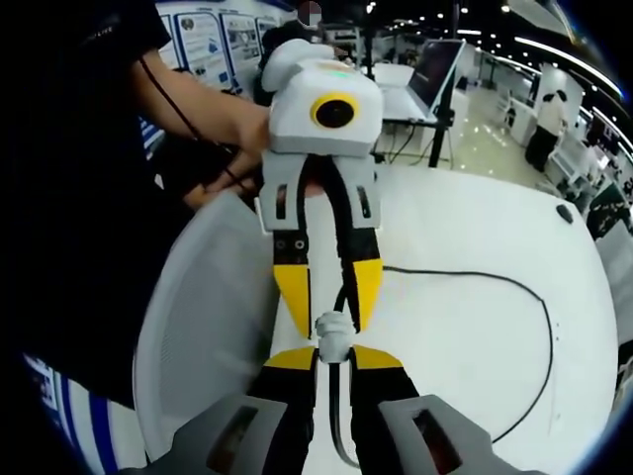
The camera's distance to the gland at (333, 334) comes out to 11 centimetres.
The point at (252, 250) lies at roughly 34 centimetres from the camera.
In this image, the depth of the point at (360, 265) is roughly 13 centimetres.
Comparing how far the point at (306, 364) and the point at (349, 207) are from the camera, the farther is the point at (349, 207).
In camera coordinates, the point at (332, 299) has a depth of 33 centimetres.
